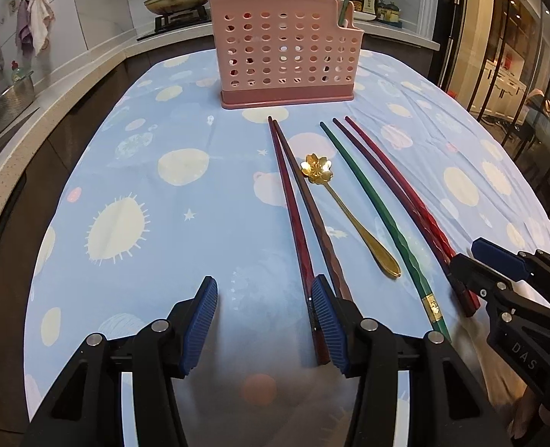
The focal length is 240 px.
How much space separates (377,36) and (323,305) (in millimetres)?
1038

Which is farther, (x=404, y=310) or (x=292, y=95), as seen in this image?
(x=292, y=95)

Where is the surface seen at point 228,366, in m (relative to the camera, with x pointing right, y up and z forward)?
(-0.025, -0.081, 0.113)

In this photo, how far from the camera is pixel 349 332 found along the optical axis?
0.250 ft

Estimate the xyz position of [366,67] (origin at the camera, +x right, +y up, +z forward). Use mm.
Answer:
(197, 324, 387)

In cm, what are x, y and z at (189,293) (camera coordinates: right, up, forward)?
(-5.4, -4.5, 13.7)

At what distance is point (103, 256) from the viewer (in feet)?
0.49

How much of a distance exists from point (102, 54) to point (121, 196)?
89.9 cm

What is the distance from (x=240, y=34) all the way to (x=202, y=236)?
21.5 cm

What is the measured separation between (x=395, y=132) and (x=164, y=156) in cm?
26.3

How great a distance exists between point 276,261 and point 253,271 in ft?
0.05

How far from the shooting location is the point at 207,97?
0.28 m

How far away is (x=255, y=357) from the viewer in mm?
116

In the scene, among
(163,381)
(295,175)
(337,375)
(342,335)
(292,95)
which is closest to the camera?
(163,381)

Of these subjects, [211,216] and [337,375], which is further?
[211,216]

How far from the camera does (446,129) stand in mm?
263

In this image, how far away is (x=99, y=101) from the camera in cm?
44.2

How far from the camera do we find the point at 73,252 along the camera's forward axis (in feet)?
0.49

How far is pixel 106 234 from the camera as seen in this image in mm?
160

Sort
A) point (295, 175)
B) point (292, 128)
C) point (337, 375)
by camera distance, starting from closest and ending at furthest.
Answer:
point (337, 375)
point (295, 175)
point (292, 128)

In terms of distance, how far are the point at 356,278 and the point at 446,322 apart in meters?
0.08

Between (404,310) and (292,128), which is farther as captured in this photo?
(292,128)

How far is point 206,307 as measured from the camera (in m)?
0.10
